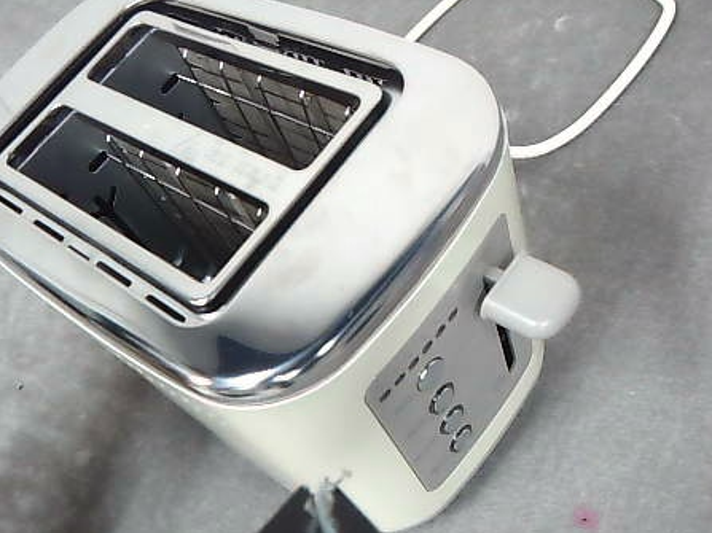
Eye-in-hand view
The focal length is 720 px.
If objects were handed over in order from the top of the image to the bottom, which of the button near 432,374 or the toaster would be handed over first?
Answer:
the toaster
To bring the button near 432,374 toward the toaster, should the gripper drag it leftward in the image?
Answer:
yes
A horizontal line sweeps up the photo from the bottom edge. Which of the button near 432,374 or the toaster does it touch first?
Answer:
the button
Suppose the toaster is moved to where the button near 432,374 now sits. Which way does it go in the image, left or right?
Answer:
right
